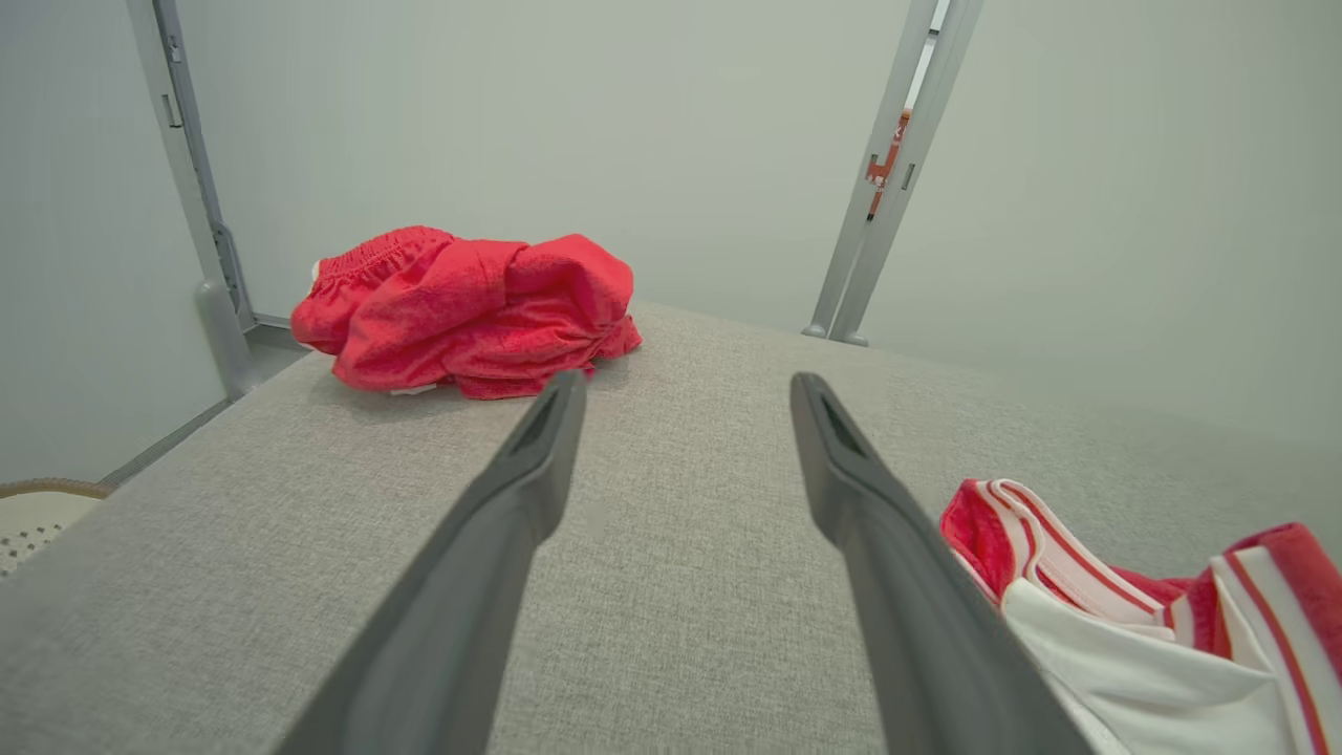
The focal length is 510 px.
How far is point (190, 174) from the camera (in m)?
0.581
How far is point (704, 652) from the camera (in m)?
0.208
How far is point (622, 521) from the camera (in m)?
0.256
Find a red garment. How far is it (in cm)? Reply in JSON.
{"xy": [435, 307], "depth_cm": 27.5}
